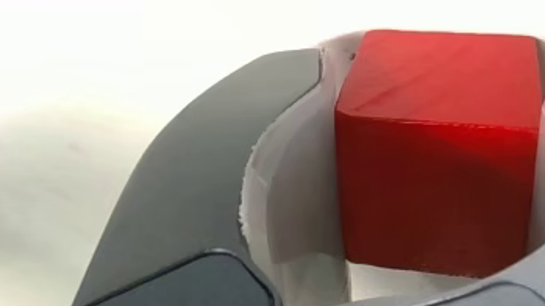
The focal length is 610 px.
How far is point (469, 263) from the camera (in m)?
0.123
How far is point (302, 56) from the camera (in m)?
0.112
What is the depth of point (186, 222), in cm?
7.8
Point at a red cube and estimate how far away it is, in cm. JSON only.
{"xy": [438, 110], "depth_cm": 11.4}
